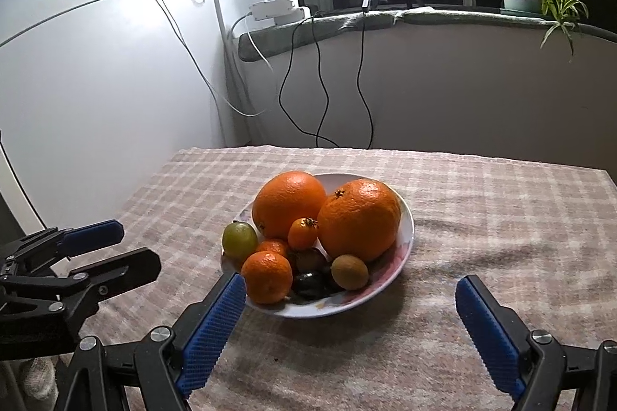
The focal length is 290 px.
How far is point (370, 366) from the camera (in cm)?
17.7
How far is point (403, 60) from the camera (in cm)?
57.5
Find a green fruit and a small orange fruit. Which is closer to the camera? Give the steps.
Green fruit: pixel (239, 237), depth ≈ 23.2 cm
Small orange fruit: pixel (268, 274), depth ≈ 19.1 cm
Compare the depths: 19.1 < 23.2
Closer: small orange fruit
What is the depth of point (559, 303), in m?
0.182
